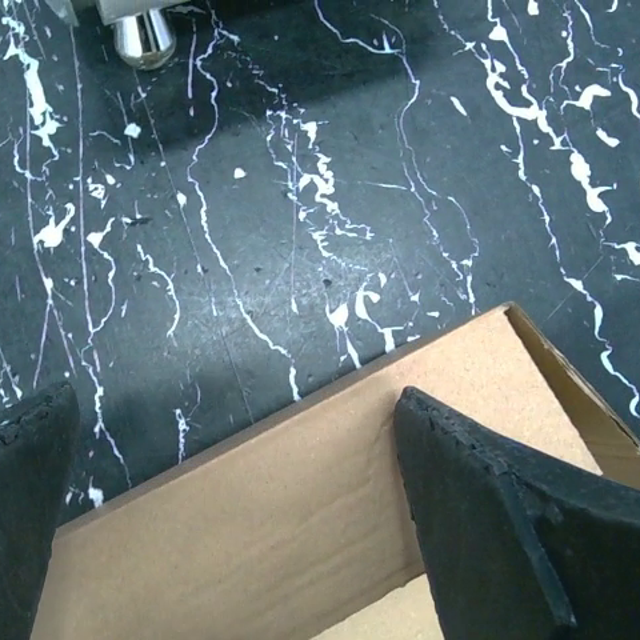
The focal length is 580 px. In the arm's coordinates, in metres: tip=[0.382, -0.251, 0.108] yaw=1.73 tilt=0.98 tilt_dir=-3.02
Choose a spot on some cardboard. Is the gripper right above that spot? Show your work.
Cardboard: pixel (256, 543)
Spot straight below the gripper: (224, 390)
Error right in the image ≈ 0.006 m
Error up in the image ≈ -0.037 m
Image right, in the arm's axes = (cos(yaw), sin(yaw)) = (cos(1.73), sin(1.73)) = (-0.159, 0.987)
Image up, in the arm's axes = (-sin(yaw), cos(yaw)) = (-0.987, -0.159)
Move = error right × image right + error up × image up = 0.006 × (-0.159, 0.987) + (-0.037) × (-0.987, -0.159) = (0.036, 0.012) m
Goal = tip + move = (0.382, -0.251) + (0.036, 0.012) = (0.418, -0.239) m
Distance to move = √(0.036² + 0.012²) = 0.038 m
Lined up (within 0.02 m)? 0.038 ≥ 0.02, so no
